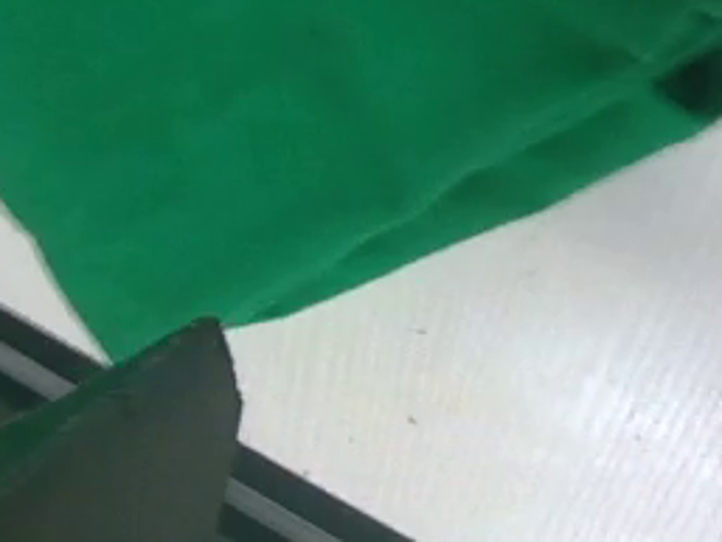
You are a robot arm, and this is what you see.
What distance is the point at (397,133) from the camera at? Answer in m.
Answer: 0.226 meters
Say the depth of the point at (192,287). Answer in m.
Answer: 0.253 meters
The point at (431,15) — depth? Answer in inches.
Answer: 8.7 inches
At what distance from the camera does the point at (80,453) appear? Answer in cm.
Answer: 10.6 centimeters
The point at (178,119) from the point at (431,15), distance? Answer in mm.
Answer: 60 millimeters
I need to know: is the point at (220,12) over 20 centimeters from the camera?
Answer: Yes
